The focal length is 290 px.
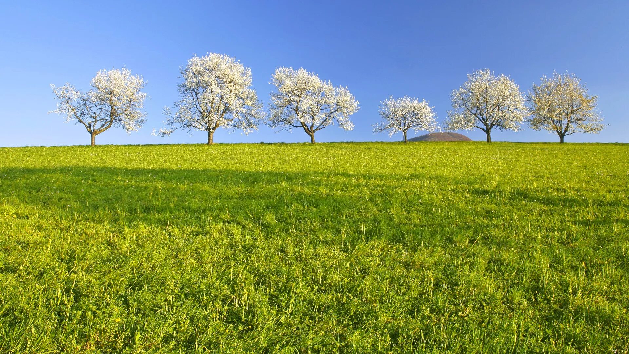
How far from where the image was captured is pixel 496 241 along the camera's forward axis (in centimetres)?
544

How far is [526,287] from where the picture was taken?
155 inches

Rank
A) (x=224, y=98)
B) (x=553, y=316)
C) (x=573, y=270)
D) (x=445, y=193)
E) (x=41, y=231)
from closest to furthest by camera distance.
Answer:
1. (x=553, y=316)
2. (x=573, y=270)
3. (x=41, y=231)
4. (x=445, y=193)
5. (x=224, y=98)

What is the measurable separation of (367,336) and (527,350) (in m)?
1.65

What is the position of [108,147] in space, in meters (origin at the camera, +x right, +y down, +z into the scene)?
(-24.30, -3.45, 33.66)

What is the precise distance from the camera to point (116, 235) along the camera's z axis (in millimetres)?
5320

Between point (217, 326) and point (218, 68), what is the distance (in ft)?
147

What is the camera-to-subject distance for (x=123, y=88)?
4375 cm

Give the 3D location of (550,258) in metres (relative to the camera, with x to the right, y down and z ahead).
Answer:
(3.93, 1.36, 4.76)

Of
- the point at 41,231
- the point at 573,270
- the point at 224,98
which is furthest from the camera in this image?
the point at 224,98

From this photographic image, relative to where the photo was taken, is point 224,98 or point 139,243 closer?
point 139,243

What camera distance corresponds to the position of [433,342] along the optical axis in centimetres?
293

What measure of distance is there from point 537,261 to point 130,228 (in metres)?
7.35

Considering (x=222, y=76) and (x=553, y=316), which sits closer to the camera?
(x=553, y=316)

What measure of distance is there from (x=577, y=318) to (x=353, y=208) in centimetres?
448

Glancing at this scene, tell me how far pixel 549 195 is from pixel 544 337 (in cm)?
705

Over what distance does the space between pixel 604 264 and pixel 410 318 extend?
3892mm

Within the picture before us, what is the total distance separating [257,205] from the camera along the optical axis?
7301mm

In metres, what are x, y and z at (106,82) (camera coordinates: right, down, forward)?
(-30.92, -14.03, 42.56)

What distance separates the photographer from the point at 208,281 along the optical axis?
12.3 ft

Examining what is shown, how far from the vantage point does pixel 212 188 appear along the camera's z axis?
31.6 ft

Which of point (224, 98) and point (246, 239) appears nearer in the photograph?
point (246, 239)

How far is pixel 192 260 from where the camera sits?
4.34 m
